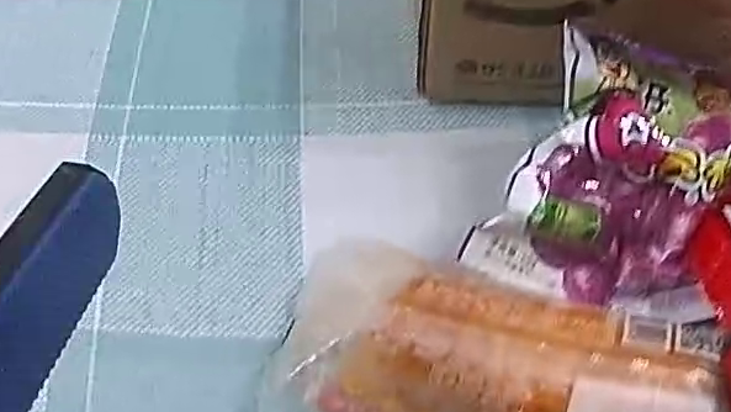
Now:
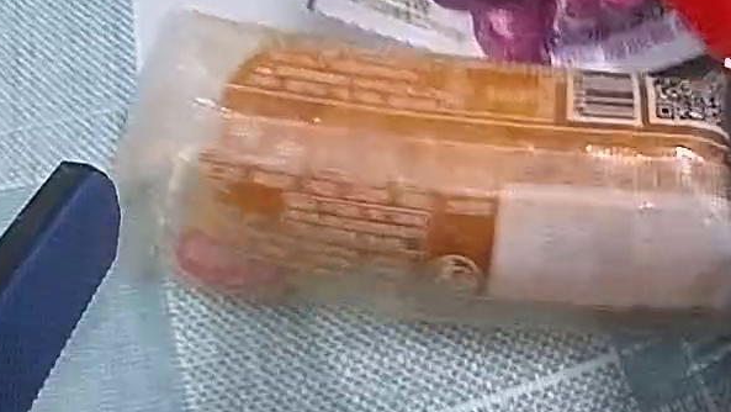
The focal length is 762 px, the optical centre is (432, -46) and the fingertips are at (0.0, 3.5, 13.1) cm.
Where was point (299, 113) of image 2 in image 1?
[449, 316]
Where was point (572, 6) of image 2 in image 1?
[633, 272]
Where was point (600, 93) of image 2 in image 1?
[645, 328]
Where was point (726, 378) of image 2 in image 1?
out of view
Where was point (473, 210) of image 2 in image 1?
[555, 390]
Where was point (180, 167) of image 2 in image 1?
[353, 337]
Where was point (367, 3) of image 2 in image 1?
[497, 258]
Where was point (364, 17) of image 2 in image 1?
[493, 268]
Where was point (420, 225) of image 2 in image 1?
[520, 395]
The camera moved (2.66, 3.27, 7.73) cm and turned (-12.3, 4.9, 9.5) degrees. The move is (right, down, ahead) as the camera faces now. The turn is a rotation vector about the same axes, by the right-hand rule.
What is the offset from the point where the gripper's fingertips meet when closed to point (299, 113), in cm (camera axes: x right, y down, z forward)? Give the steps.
Same point in image 1: (449, 316)
Lens distortion: too large to triangulate
Estimated depth ≈ 14.7 cm
Right of the camera = (x - centre x) · depth / focal length = (299 - 432) · 14.7 / 762 = -2.6 cm
Down from the camera = (y - centre y) · depth / focal length = (113 - (-46)) · 14.7 / 762 = 3.1 cm
From the fingertips = (right, down, depth) - fingertips = (-2.6, 3.1, 14.7) - (0.0, 3.5, 13.1) = (-2.6, -0.4, 1.6) cm
If I closed now, would that point be between the fingertips? no
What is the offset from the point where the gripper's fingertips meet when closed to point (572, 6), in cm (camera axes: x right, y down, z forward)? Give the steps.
Same point in image 1: (633, 272)
Lens distortion: too large to triangulate
Estimated depth ≈ 19.2 cm
Right of the camera = (x - centre x) · depth / focal length = (572 - 432) · 19.2 / 762 = 3.5 cm
Down from the camera = (y - centre y) · depth / focal length = (6 - (-46)) · 19.2 / 762 = 1.3 cm
From the fingertips = (right, down, depth) - fingertips = (3.5, 1.3, 19.2) - (0.0, 3.5, 13.1) = (3.5, -2.2, 6.1) cm
If I closed now, would that point be between the fingertips? no
